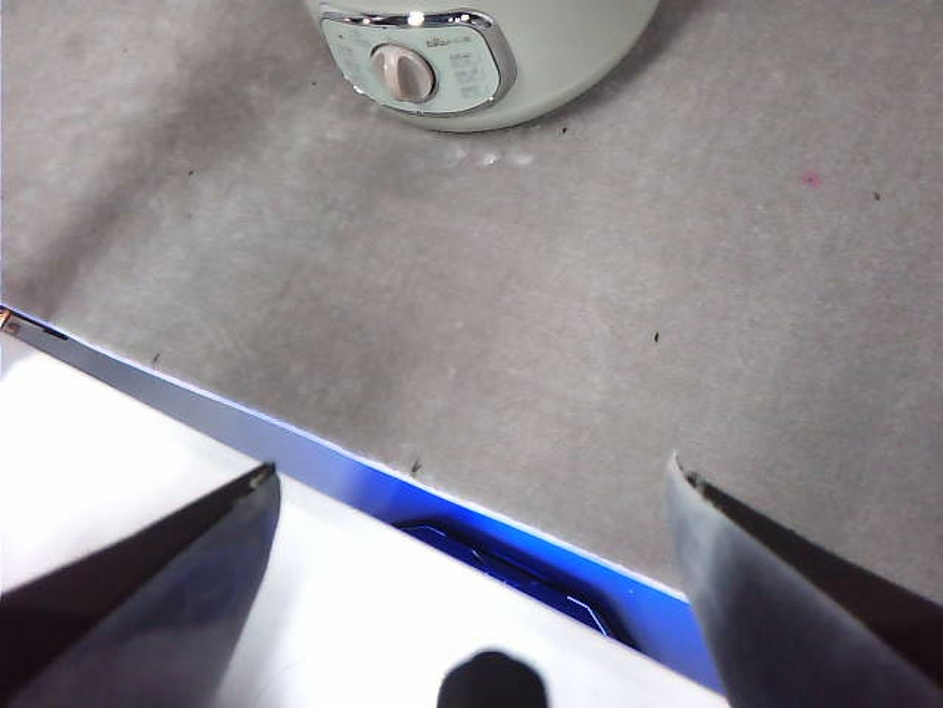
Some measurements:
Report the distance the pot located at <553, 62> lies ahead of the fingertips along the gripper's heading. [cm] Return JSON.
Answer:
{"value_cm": 32.7}
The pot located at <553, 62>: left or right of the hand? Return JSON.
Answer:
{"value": "right"}
